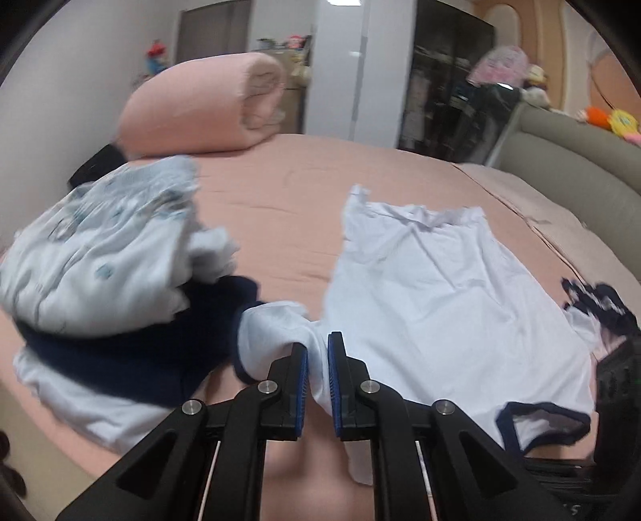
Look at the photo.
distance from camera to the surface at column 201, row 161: 661mm
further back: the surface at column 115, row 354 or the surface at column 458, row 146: the surface at column 458, row 146
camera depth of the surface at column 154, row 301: 109mm
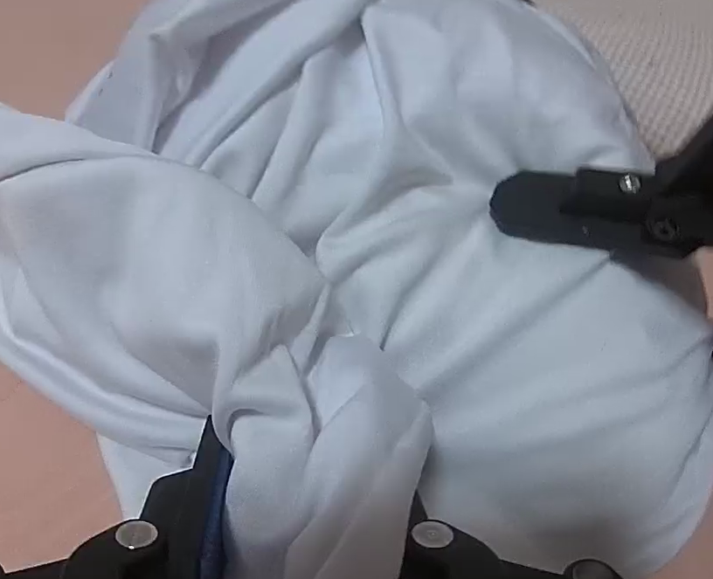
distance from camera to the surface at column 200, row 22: 140mm
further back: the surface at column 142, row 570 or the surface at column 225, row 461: the surface at column 225, row 461
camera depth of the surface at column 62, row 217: 102mm
